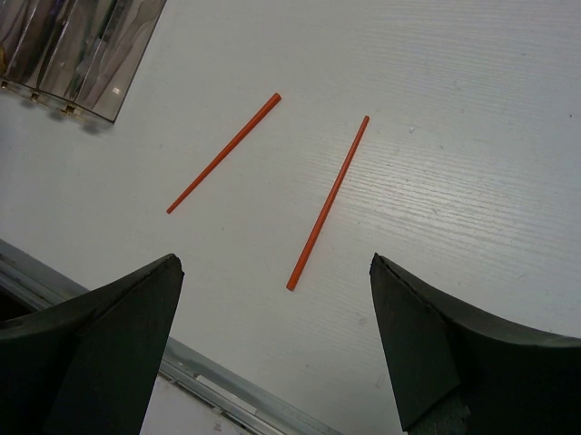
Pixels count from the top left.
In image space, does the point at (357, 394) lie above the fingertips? no
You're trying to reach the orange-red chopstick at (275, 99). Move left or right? left
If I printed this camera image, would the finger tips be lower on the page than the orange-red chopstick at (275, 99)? yes
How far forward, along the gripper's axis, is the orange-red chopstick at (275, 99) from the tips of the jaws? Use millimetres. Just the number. 271
